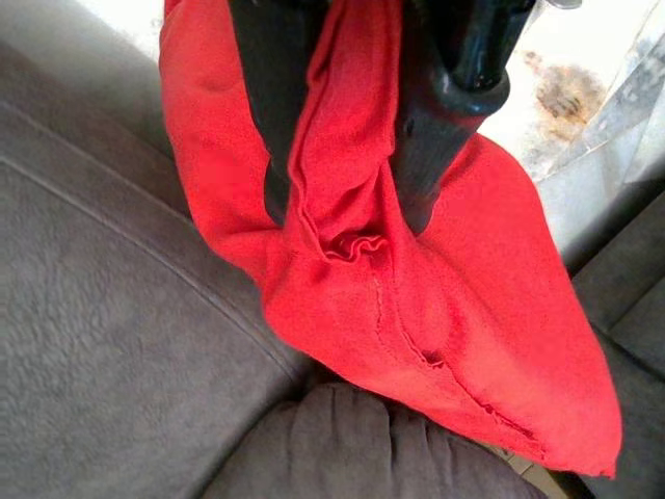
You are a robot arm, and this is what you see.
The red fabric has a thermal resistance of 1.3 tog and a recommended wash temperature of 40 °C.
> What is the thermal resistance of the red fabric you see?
The red fabric has a thermal resistance of 1.3 tog.
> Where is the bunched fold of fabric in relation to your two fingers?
Between the two black fingers
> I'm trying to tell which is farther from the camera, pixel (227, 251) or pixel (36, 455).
Pixel (36, 455).
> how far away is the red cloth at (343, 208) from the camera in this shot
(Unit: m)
Approximately 0.063m.
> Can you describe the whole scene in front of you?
A red piece of fabric with a visible seam hangs from two black gripper fingers. Behind and below it is dark grey, creased upholstery that looks like a sofa. A pale surface with a brownish mark shows at the upper right.
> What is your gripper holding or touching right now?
My black gripper fingers are pinching a bunched fold of red fabric.
